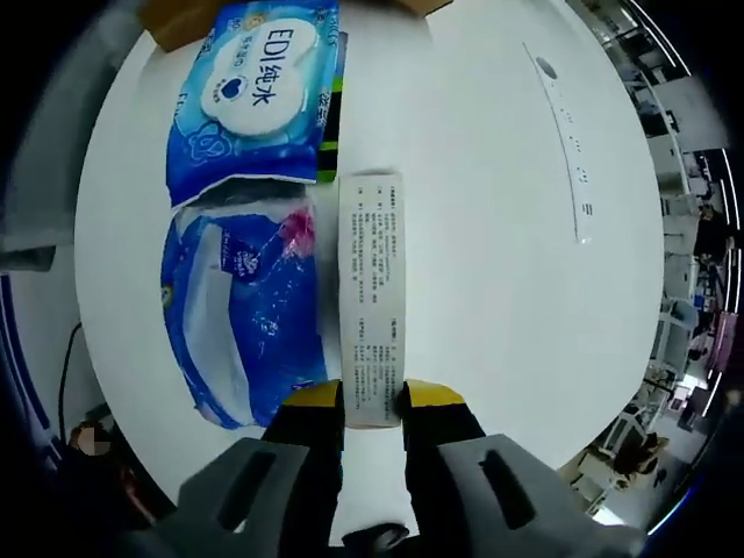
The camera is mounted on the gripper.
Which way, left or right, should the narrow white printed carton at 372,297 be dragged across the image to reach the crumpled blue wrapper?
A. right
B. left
B
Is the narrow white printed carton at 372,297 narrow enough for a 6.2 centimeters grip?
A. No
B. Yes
B
